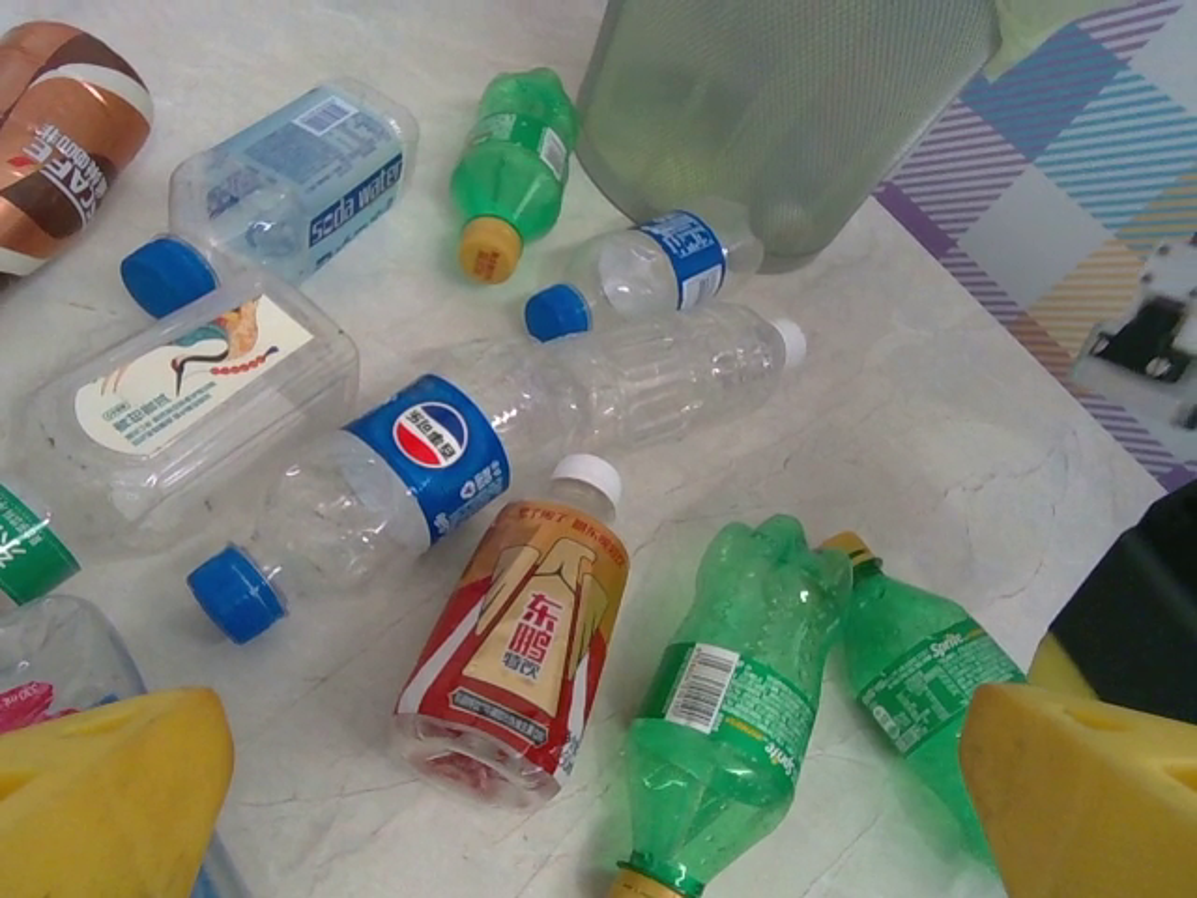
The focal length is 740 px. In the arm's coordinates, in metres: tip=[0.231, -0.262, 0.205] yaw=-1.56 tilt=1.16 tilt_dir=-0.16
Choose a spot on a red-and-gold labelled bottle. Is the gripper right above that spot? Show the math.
Red-and-gold labelled bottle: pixel (520, 644)
Spot straight below the gripper: below the picture
Gap right in the picture ≈ 0.025 m
Gap up in the picture ≈ 0.067 m
Picture right, in the arm's axes = (cos(yaw), sin(yaw)) = (cos(-1.56), sin(-1.56)) = (0.011, -1.000)
Picture up, in the arm's axes = (-sin(yaw), cos(yaw)) = (1.000, 0.011)
Move = gap right × picture right + gap up × picture up = 0.025 × (0.011, -1.000) + 0.067 × (1.000, 0.011) = (0.067, -0.024) m
New position = tip + move = (0.231, -0.262) + (0.067, -0.024) = (0.298, -0.286) m
Length of the move = √(0.067² + (-0.024)²) = 0.071 m
Lined up (within 0.02 m)? 0.071 ≥ 0.02, so no
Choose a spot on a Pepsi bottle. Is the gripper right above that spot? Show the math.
Pepsi bottle: pixel (421, 468)
Spot straight below the gripper: below the picture
Gap right in the picture ≈ -0.015 m
Gap up in the picture ≈ 0.127 m
Picture right, in the arm's axes = (cos(yaw), sin(yaw)) = (cos(-1.56), sin(-1.56)) = (0.011, -1.000)
Picture up, in the arm's axes = (-sin(yaw), cos(yaw)) = (1.000, 0.011)
Move = gap right × picture right + gap up × picture up = -0.015 × (0.011, -1.000) + 0.127 × (1.000, 0.011) = (0.127, 0.016) m
New position = tip + move = (0.231, -0.262) + (0.127, 0.016) = (0.358, -0.246) m
Length of the move = √(0.127² + 0.016²) = 0.128 m
Lined up (within 0.02 m)? 0.128 ≥ 0.02, so no
